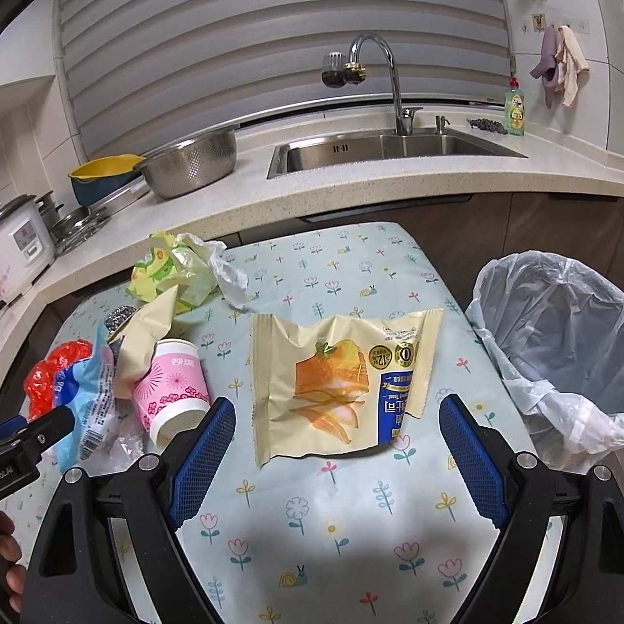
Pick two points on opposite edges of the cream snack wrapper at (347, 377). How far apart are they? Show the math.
Actual size ≈ 8.8 cm
Edge pixels: (346, 316), (349, 451)
Apparent size = √((349 − 346)² + (451 − 316)²) = 135 px
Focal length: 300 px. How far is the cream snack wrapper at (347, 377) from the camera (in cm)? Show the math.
Distance = focal length × actual size / apparent size = 300 × 8.8 / 135 = 19.6 cm
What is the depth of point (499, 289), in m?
0.334
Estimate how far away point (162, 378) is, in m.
0.208
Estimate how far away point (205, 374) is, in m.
0.267
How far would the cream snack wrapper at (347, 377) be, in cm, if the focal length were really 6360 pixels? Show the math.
Distance = focal length × actual size / apparent size = 6360 × 8.8 / 135 = 414.6 cm
